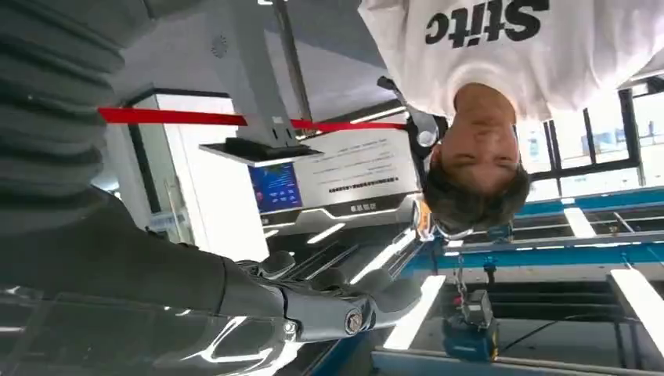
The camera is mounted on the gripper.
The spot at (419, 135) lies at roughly 1772 mm from the camera.
